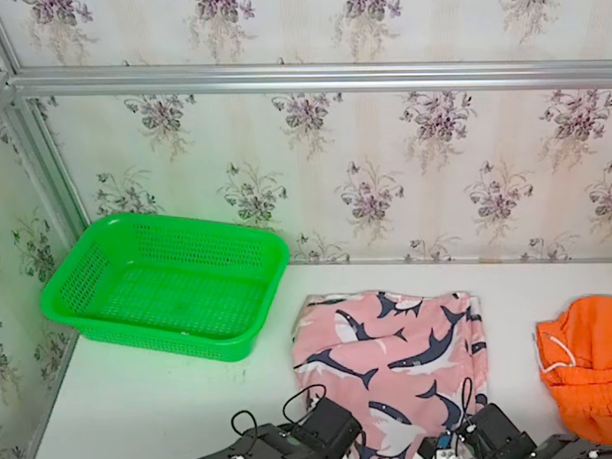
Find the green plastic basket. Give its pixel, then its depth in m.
(185, 287), 1.187 m
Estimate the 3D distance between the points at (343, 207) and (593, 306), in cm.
48.1
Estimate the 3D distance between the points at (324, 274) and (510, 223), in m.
0.370
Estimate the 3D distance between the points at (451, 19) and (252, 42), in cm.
29.7
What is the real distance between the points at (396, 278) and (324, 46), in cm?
43.8
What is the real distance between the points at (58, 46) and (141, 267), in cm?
40.1
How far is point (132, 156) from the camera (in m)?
1.095
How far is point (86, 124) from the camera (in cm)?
105.3
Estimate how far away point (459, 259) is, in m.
1.266
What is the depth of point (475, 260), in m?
1.268
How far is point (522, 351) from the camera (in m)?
1.100
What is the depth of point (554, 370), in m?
1.034
